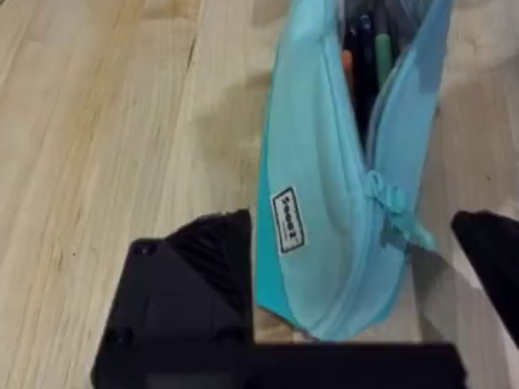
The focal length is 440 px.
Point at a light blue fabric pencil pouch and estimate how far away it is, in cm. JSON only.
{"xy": [338, 227], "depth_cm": 19.9}
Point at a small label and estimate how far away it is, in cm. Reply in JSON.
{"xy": [290, 232], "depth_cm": 23.1}
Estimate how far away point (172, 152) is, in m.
0.301
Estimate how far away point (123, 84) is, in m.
0.327
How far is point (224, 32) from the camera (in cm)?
34.4
